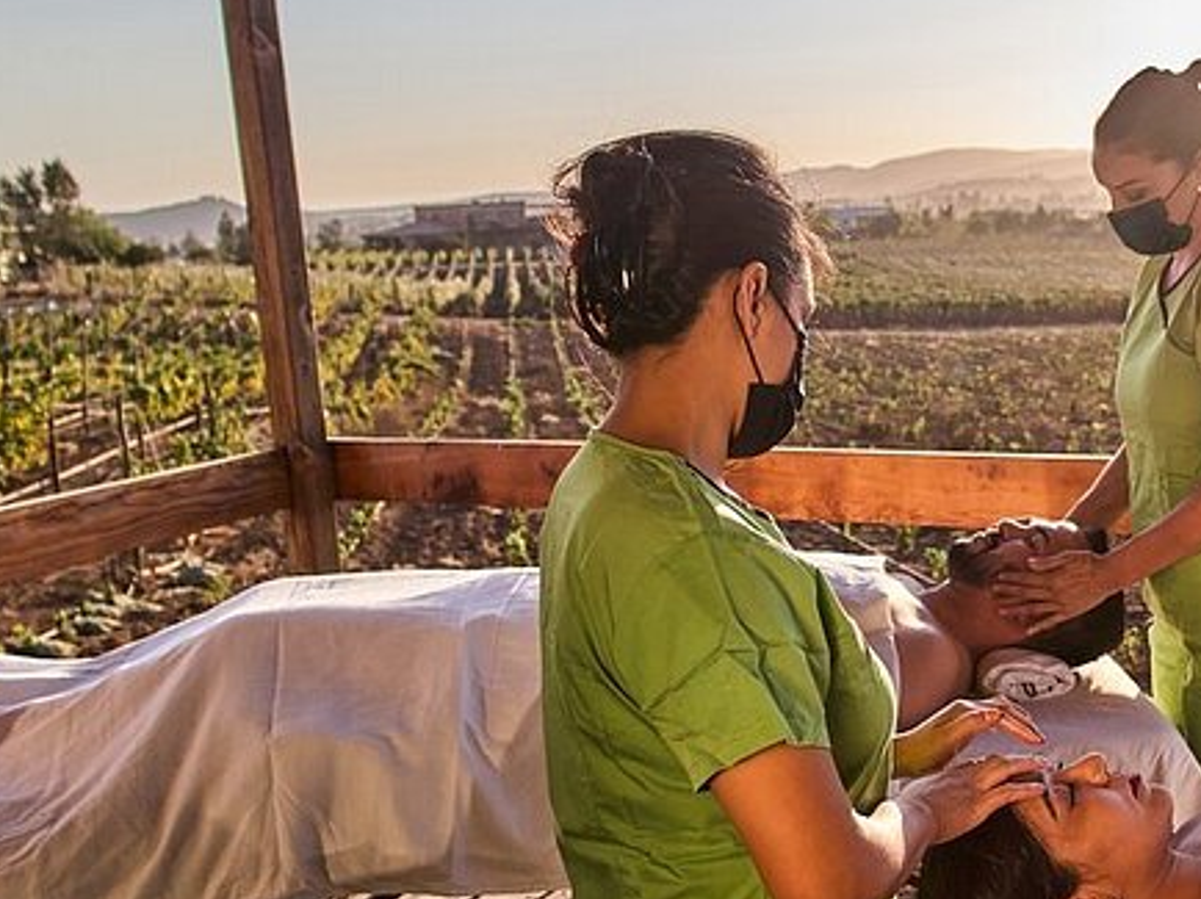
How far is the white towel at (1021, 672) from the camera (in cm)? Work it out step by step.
Endpoints: (977, 669), (1077, 684)
Physical size ≈ 14.3 cm
Size in pixels = √((1077 - 977)² + (684 - 669)²) = 101 px
Focal length ≈ 1340 px
Depth = focal length × physical size / size in pixels = 1340 × 14.3 / 101 = 189.7 cm
